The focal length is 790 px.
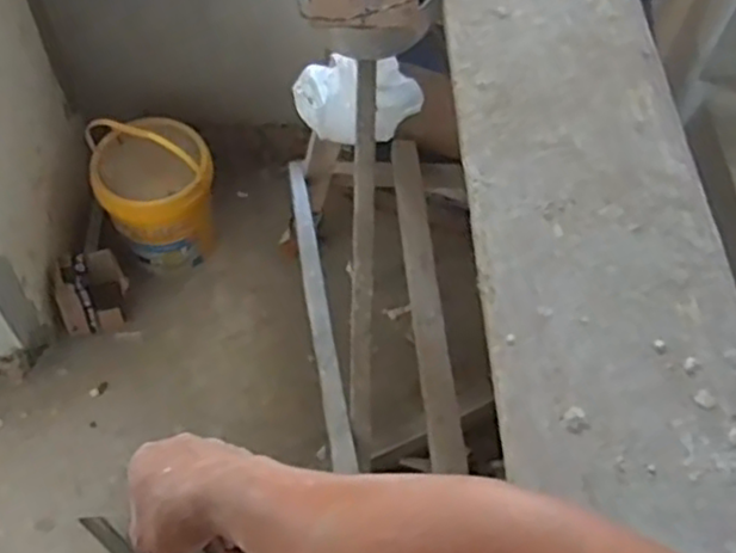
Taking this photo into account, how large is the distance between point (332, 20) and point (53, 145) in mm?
1397

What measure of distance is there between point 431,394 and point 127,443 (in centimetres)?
90.8

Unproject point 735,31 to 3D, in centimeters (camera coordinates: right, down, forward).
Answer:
(82.9, -55.4, 180.7)

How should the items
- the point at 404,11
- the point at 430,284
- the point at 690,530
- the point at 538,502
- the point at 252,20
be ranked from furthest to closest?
the point at 252,20
the point at 430,284
the point at 404,11
the point at 690,530
the point at 538,502

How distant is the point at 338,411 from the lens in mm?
1214

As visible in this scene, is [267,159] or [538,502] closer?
[538,502]

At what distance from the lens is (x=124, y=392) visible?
219.7 centimetres

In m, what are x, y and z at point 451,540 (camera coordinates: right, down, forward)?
(0.029, 0.092, 0.280)

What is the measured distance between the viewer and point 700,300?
33.40 inches

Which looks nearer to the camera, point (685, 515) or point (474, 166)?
point (685, 515)

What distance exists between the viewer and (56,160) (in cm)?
220.9

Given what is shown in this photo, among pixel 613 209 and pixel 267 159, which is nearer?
pixel 613 209

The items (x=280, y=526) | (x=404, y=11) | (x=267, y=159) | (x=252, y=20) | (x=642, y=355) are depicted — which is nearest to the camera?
(x=280, y=526)

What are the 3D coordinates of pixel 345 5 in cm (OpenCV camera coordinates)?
(-3.2, -37.2, 107.8)

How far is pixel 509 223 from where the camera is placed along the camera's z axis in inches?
35.50

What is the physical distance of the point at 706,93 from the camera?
1.894 metres

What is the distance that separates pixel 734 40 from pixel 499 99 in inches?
43.28

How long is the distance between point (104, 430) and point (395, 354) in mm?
832

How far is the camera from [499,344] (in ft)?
2.703

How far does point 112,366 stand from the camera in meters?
2.220

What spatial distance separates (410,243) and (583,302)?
111.6cm

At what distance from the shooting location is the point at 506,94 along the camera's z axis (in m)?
1.011

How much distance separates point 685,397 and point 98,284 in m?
1.743
